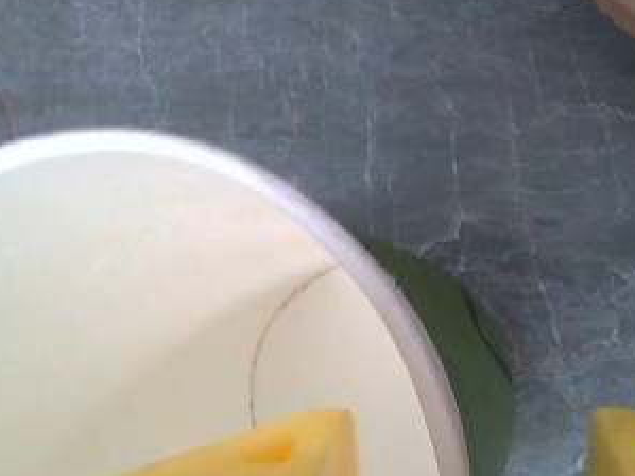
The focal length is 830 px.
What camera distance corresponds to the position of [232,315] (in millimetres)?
179

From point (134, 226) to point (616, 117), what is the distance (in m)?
0.109

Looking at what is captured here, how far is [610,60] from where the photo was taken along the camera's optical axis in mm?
180

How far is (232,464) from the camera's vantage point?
0.266 ft

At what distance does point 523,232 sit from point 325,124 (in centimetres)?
5.6

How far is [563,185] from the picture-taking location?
0.603ft

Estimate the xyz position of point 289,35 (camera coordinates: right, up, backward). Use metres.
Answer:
(-0.007, 0.052, -0.211)

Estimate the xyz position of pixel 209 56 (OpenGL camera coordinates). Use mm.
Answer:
(-28, 47, -220)

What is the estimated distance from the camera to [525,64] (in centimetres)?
18.8

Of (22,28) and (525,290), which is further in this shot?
(22,28)

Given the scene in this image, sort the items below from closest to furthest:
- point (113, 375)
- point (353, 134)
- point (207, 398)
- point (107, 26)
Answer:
point (113, 375)
point (207, 398)
point (353, 134)
point (107, 26)

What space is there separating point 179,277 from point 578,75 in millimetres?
99

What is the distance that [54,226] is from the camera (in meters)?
0.121

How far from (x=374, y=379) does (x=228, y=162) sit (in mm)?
104

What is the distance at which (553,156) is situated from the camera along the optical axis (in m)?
0.185

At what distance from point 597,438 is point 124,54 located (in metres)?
0.178

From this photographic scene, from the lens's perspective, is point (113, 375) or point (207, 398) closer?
point (113, 375)

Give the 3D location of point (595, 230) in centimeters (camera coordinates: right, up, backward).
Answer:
(6.2, 0.1, -18.1)

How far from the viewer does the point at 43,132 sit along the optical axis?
0.780 ft

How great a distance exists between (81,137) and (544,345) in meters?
0.120

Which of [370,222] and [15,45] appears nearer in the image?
[370,222]

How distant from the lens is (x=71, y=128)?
235 millimetres

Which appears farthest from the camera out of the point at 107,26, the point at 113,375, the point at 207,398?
the point at 107,26
